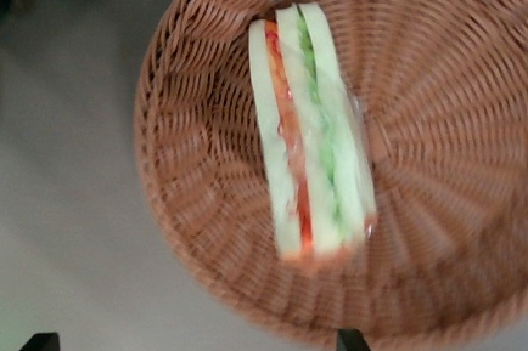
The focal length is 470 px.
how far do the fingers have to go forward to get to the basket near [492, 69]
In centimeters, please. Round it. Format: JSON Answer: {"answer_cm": 15}
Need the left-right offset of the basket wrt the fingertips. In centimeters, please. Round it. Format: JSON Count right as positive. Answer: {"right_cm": 16}
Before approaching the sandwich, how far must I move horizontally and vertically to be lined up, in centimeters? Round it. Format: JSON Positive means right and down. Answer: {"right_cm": 4, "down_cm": -4}
